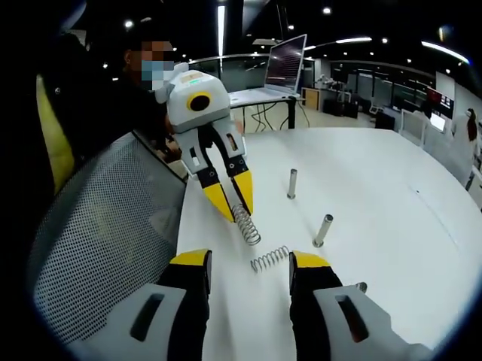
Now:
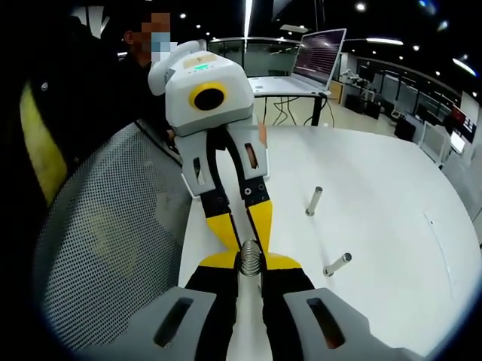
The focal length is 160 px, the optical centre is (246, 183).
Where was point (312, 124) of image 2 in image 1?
[289, 128]
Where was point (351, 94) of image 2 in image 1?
[328, 98]
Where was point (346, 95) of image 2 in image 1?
[323, 101]
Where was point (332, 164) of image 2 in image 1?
[309, 156]
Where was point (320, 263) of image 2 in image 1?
[308, 235]
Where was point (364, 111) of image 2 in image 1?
[342, 113]
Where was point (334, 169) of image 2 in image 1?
[311, 160]
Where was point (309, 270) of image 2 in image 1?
[299, 243]
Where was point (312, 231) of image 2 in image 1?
[295, 210]
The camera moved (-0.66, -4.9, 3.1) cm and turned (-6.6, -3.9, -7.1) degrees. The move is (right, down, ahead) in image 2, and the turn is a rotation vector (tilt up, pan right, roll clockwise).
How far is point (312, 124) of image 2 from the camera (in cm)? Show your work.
In image 1: (289, 128)
Lens distortion: too large to triangulate
Depth ≈ 67.4 cm
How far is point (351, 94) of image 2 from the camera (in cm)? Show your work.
In image 1: (328, 98)
Lens distortion: too large to triangulate
Depth ≈ 329.1 cm
